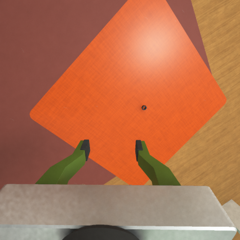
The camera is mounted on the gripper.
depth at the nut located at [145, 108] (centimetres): 41.3
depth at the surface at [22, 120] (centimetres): 35.3
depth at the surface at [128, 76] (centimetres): 37.9
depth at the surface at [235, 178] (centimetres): 190.4
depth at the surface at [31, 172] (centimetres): 39.9
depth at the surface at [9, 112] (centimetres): 34.1
